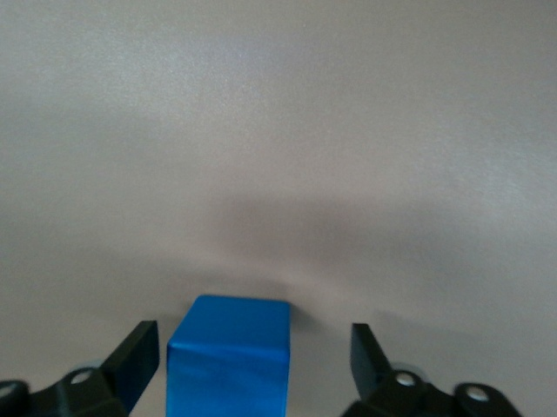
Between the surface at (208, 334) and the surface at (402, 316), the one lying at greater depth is the surface at (402, 316).
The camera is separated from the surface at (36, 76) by 0.163 metres.
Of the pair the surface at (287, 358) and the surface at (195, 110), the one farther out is the surface at (195, 110).
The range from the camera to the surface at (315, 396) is 0.185 metres.
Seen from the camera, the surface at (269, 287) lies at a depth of 0.176 metres.
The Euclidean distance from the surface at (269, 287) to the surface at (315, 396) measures 0.068 metres.
